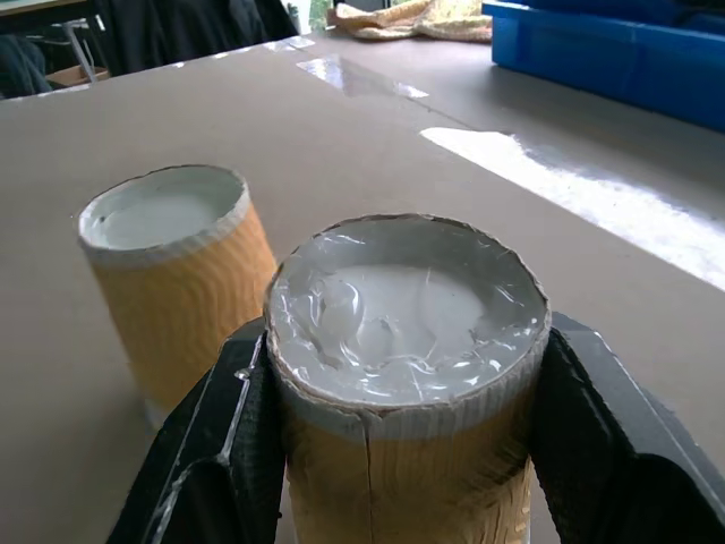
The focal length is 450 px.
Using depth, how far is point [660, 195] from point [122, 270]? 11.2 inches
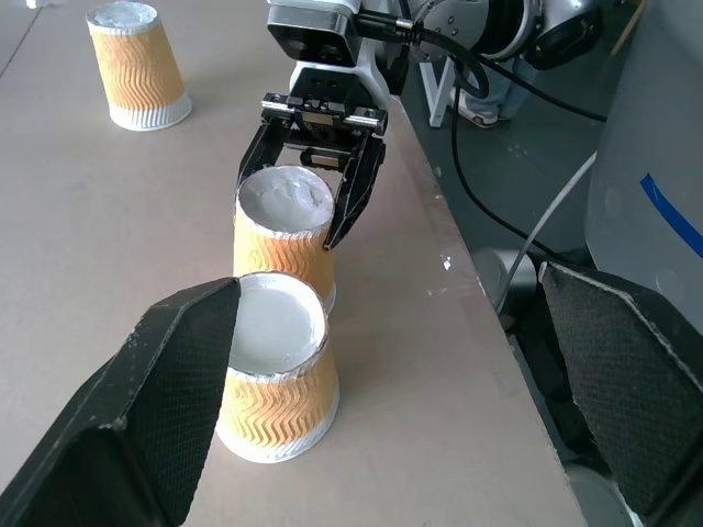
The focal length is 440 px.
Using depth, how far is point [547, 49] from point [332, 131]? 7.7 inches
